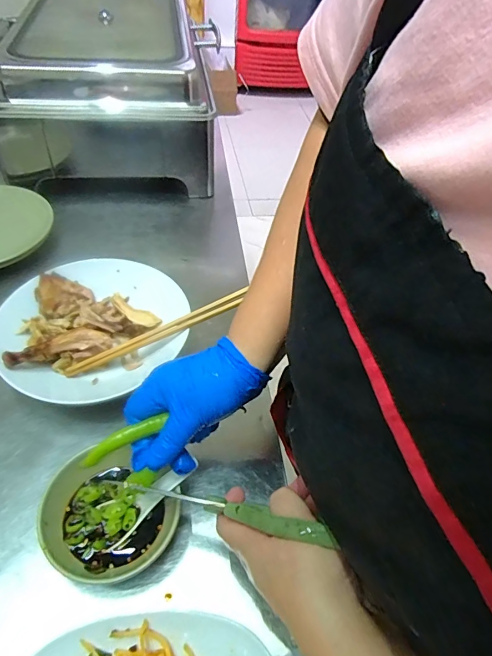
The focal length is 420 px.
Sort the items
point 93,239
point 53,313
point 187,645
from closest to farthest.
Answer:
point 187,645 < point 53,313 < point 93,239

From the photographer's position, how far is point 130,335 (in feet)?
1.643

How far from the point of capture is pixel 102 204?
2.400 ft

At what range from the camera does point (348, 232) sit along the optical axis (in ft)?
0.573

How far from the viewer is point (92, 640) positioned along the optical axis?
295 mm

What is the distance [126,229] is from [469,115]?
0.610m

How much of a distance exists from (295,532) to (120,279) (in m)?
0.395

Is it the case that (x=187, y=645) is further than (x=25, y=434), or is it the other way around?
(x=25, y=434)

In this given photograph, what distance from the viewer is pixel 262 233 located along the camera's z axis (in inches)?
82.20

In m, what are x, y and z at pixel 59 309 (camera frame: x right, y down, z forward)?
(-0.219, -0.022, 0.492)

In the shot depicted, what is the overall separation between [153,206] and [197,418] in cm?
52.8

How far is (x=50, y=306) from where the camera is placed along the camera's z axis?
48.5cm

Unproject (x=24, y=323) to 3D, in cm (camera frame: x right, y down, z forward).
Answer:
(-25.4, -0.5, 47.9)

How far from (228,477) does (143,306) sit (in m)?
0.245

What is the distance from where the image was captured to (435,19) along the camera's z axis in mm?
139

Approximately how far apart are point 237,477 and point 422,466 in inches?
12.24

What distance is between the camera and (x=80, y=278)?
53.1 cm

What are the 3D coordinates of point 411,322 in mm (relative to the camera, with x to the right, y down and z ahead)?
(60, -2, 153)

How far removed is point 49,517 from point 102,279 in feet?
0.955

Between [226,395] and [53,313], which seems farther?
[53,313]

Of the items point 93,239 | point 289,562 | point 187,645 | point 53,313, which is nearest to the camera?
point 289,562

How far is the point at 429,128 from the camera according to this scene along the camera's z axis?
0.153 meters
